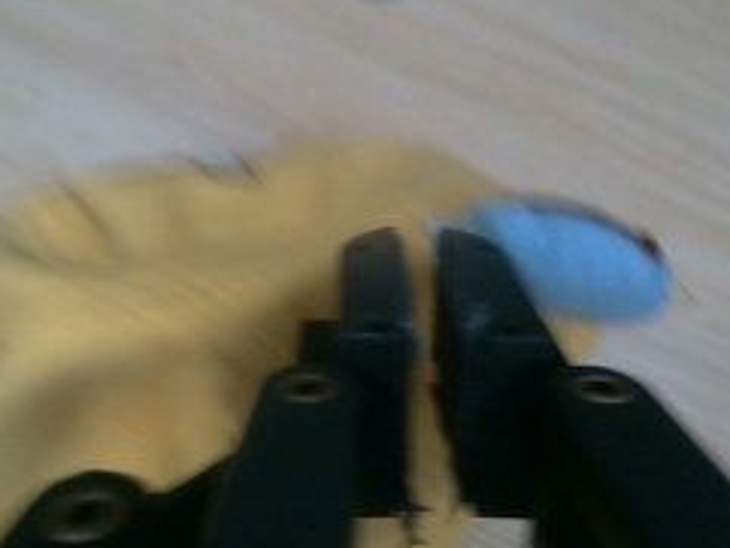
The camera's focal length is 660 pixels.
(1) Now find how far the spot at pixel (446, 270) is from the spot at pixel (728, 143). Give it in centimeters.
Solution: Approximately 26.6 cm
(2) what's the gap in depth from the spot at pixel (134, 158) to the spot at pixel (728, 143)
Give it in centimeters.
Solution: Approximately 4.4 cm
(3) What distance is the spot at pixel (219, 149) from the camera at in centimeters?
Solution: Approximately 26.7 cm
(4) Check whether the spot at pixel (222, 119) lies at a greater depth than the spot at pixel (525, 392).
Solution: Yes
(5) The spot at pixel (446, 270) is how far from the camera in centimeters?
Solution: Approximately 9.6 cm
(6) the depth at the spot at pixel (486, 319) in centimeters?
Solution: Approximately 8.1 cm
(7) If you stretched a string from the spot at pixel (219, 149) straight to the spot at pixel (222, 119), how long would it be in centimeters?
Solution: Approximately 1.5 cm
